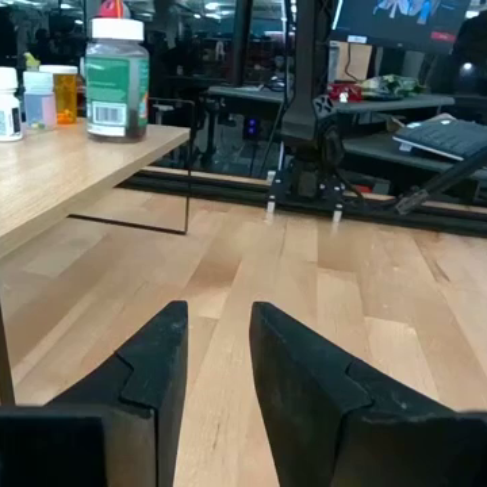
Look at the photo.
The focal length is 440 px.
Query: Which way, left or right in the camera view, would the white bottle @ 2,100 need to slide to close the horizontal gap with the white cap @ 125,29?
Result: right
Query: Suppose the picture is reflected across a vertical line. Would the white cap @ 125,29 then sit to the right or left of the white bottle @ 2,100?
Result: left
